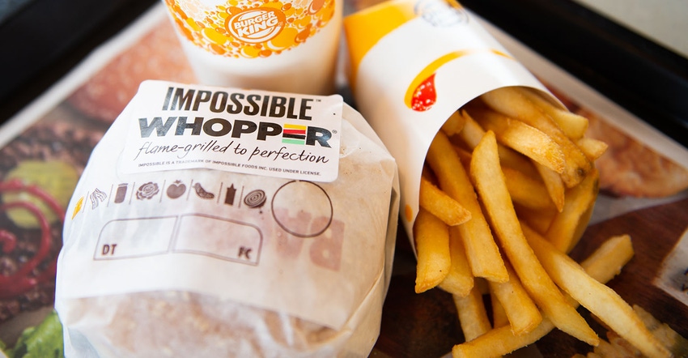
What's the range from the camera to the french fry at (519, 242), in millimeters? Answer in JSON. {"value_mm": 237}
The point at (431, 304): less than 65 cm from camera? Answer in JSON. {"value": true}
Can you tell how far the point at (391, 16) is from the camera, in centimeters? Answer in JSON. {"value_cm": 29.7}
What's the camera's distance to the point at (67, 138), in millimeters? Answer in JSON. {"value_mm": 322}
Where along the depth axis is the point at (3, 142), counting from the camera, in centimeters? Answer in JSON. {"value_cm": 32.0}
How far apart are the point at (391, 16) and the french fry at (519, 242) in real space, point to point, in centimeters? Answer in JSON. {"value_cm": 12.4}
